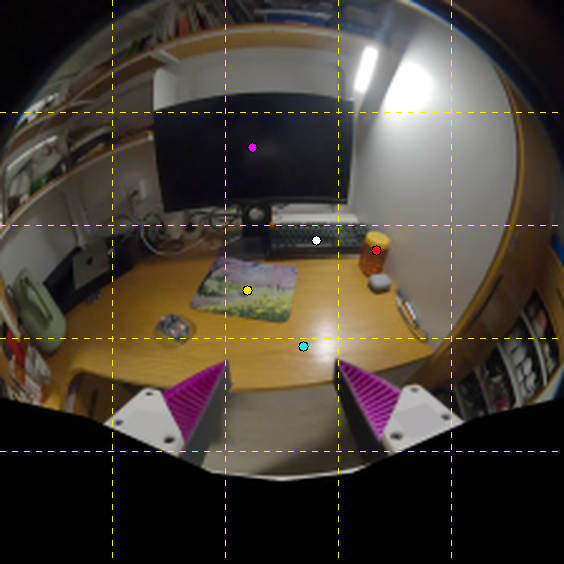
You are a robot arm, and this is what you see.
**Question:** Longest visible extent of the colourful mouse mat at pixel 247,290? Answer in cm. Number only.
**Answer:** 26.7

